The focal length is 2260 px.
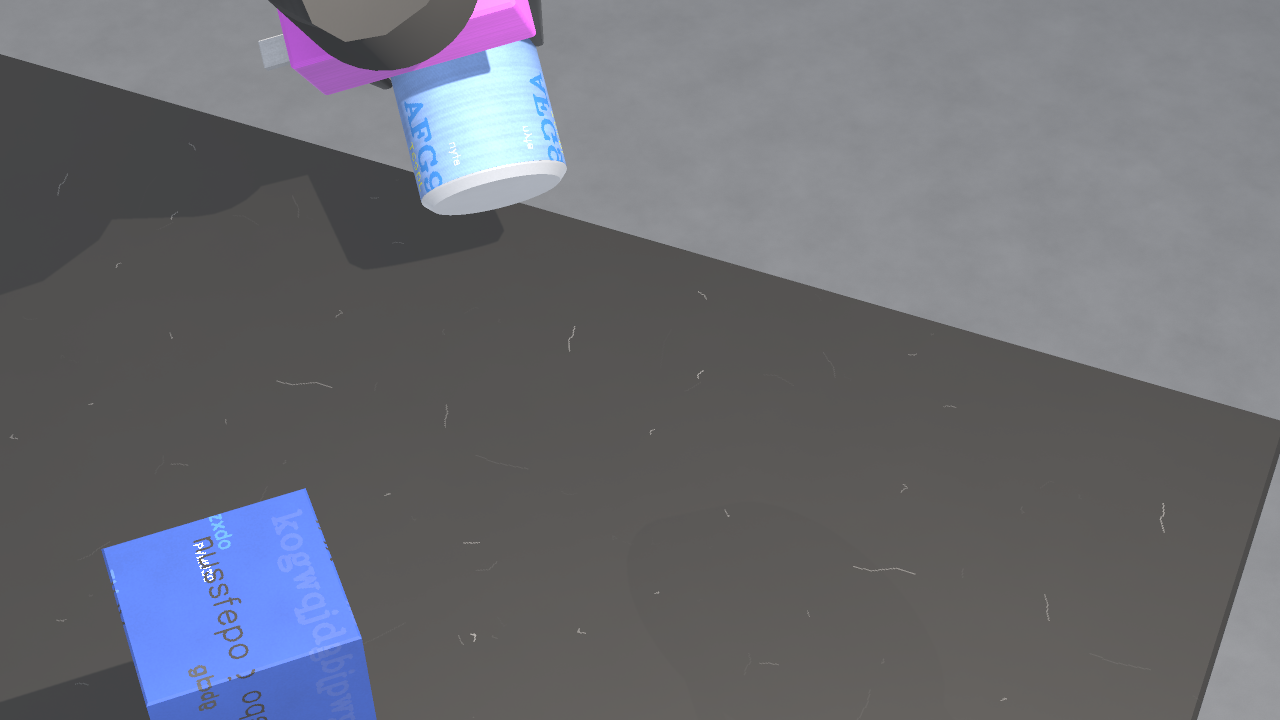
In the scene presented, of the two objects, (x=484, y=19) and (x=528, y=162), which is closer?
(x=484, y=19)

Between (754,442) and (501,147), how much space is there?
0.189m

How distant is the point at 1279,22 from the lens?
88.62 inches

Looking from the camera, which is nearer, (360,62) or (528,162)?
(360,62)

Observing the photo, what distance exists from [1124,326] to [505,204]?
1.063 metres

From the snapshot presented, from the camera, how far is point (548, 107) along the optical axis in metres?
0.994

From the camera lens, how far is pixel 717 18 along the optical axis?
2.270 m

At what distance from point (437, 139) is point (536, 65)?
0.058 meters

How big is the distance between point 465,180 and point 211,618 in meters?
0.285

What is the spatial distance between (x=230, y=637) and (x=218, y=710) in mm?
24

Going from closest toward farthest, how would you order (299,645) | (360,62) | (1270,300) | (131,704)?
1. (299,645)
2. (360,62)
3. (131,704)
4. (1270,300)

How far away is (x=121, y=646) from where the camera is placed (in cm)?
97.5

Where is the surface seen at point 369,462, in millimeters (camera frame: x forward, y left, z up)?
(1044, 125, -47)

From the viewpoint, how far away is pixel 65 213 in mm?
1163

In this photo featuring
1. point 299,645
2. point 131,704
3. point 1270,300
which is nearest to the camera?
point 299,645

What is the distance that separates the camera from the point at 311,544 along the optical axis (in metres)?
0.764

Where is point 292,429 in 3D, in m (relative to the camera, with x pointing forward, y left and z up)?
(1.059, 0.163, -0.033)

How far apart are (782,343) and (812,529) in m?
0.115

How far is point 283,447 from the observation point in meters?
1.051

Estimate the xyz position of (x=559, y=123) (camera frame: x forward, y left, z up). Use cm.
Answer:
(216.5, 7.7, 22.7)

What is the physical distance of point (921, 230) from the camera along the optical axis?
80.93 inches

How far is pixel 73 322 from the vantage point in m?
1.109
